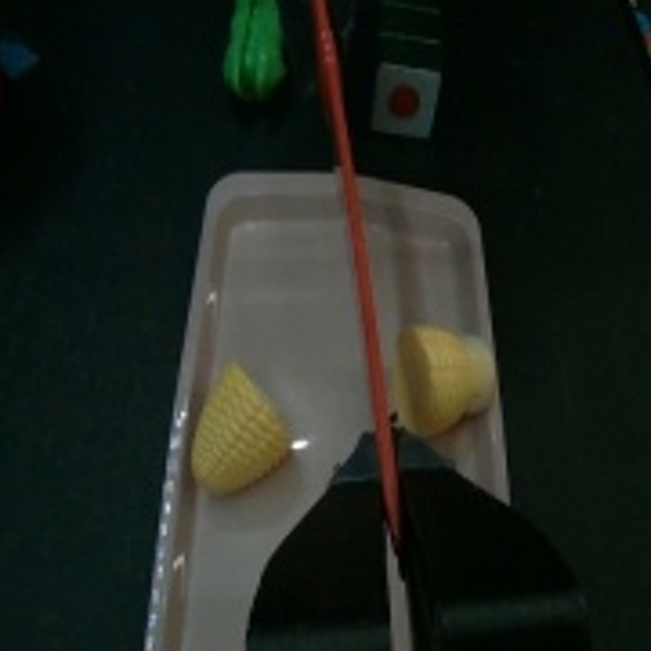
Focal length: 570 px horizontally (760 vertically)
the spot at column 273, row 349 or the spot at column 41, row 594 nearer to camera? spot at column 41, row 594
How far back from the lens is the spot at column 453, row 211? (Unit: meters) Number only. 0.330
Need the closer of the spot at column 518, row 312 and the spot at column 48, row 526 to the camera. spot at column 48, row 526
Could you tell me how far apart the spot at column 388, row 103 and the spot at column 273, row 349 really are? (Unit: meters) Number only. 0.146
